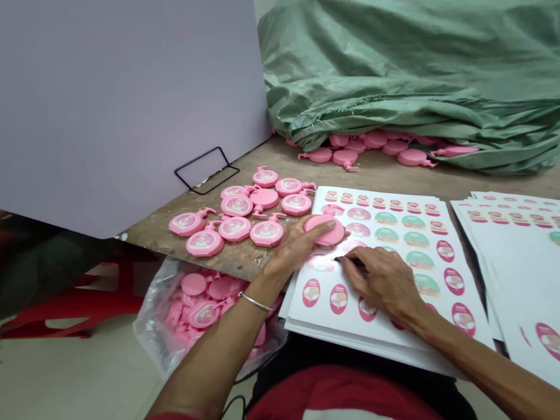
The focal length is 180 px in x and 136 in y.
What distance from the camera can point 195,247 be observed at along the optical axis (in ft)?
1.138

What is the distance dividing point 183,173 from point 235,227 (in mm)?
230

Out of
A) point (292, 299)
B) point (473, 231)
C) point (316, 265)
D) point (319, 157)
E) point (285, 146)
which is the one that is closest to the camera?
point (292, 299)

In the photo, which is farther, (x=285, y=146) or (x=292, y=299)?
(x=285, y=146)

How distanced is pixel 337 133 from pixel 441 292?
483mm

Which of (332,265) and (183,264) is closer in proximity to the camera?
(332,265)

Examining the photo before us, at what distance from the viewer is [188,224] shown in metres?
0.382

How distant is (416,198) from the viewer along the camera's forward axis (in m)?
0.377

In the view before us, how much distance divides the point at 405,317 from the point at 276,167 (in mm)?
477

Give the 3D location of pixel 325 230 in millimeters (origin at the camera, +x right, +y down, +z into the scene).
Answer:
(70, 42, 278)

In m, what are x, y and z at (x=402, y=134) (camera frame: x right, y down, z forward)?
(0.356, -0.289, 0.513)

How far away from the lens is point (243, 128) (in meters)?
0.584

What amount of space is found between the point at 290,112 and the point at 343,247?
0.479m

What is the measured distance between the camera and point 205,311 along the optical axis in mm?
426

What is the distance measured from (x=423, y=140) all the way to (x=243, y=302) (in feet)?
2.251

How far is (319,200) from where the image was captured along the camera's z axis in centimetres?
39.1

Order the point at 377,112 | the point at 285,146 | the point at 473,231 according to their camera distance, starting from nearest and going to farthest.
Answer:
the point at 473,231, the point at 377,112, the point at 285,146

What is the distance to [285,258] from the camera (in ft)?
0.828

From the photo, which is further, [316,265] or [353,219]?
[353,219]

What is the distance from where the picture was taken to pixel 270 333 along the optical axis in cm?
37.9

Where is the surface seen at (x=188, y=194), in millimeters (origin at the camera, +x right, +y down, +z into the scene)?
(-242, -54, 485)

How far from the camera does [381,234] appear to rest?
0.328m

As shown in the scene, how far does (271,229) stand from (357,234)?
0.162 metres
